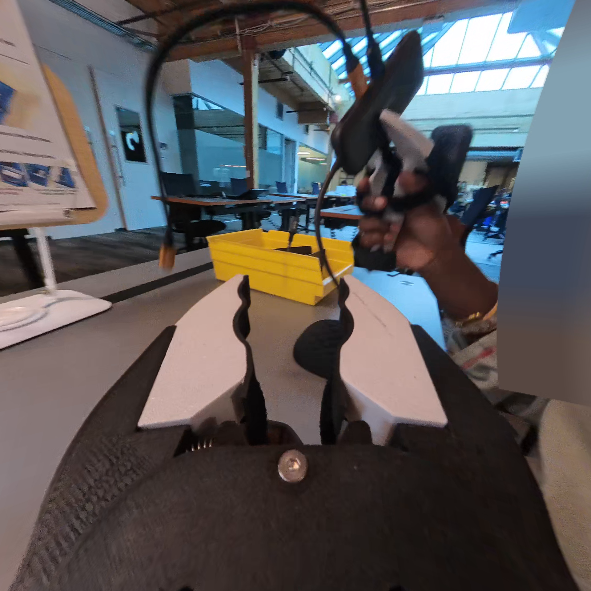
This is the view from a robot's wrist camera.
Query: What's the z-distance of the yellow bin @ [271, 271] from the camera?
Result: 50.9 cm
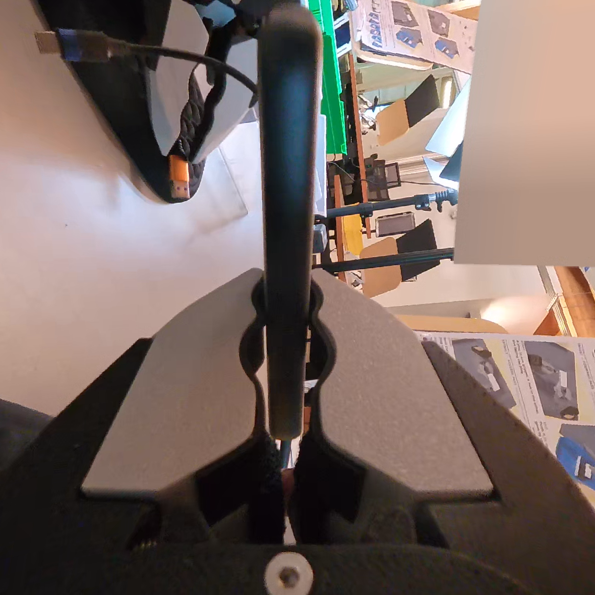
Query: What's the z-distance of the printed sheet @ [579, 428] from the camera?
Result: 60.4 cm
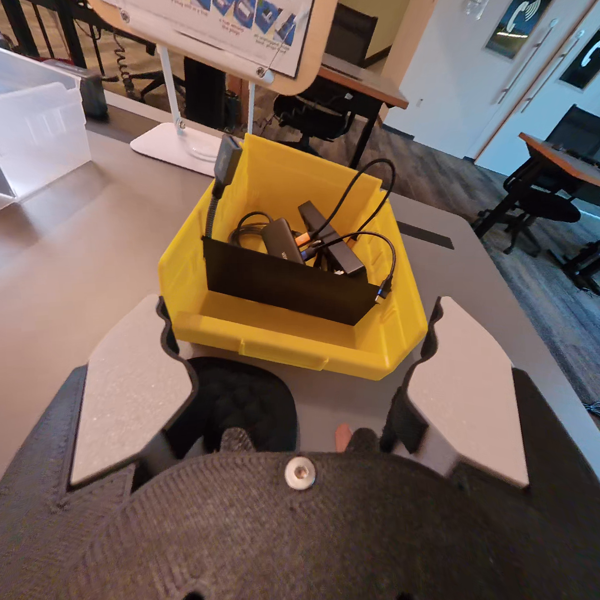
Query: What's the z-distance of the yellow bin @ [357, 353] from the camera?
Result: 23.3 cm
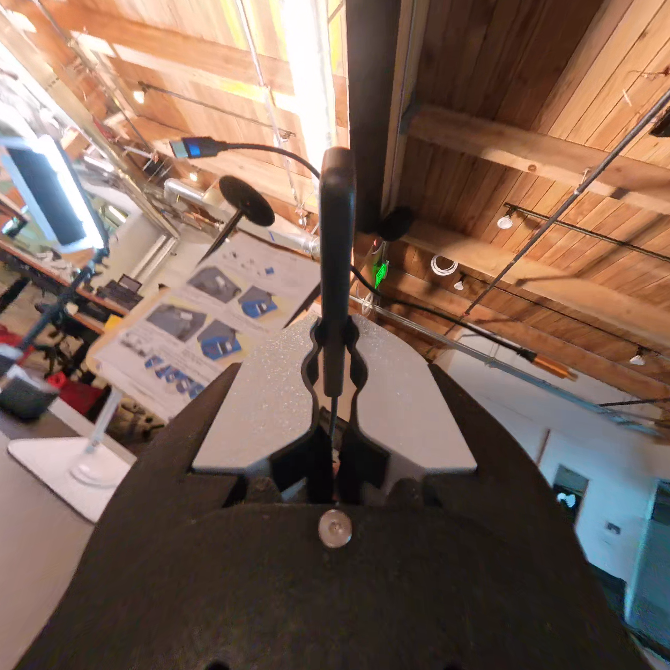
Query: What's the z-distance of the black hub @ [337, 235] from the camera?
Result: 8.8 cm
